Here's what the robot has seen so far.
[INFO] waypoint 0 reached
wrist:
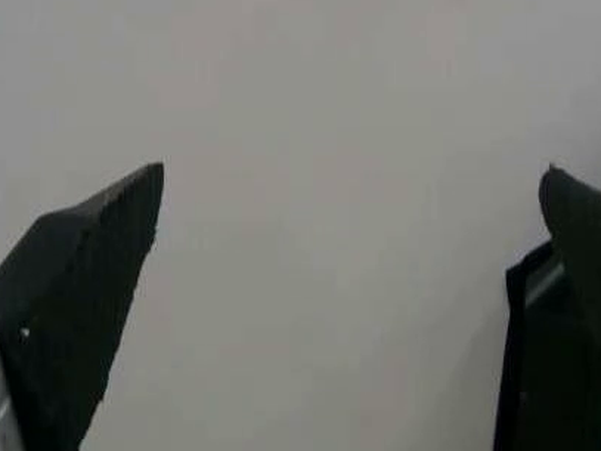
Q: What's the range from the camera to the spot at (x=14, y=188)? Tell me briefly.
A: I'd estimate 510 millimetres.
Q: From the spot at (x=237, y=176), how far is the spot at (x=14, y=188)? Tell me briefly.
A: Just about 240 millimetres.
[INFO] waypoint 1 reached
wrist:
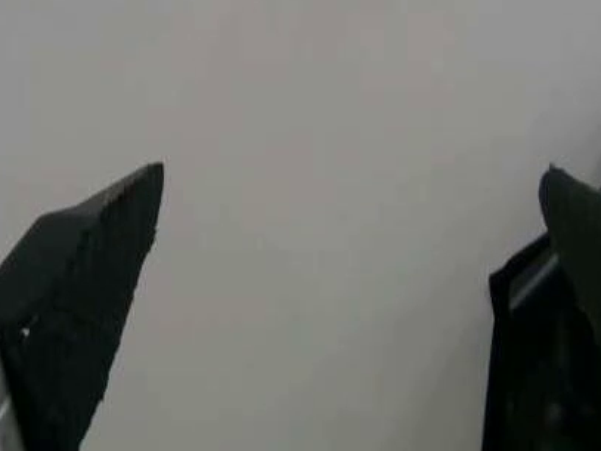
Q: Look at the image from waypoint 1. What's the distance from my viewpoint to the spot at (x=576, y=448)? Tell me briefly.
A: 443 millimetres from the camera.
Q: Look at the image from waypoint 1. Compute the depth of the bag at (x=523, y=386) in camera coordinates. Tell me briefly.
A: Depth: 440 millimetres.
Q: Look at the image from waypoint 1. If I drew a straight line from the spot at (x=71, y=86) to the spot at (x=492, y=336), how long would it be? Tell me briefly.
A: I'd say 455 millimetres.
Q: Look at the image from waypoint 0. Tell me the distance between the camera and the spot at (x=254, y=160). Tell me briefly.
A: The camera is 494 millimetres from the spot at (x=254, y=160).
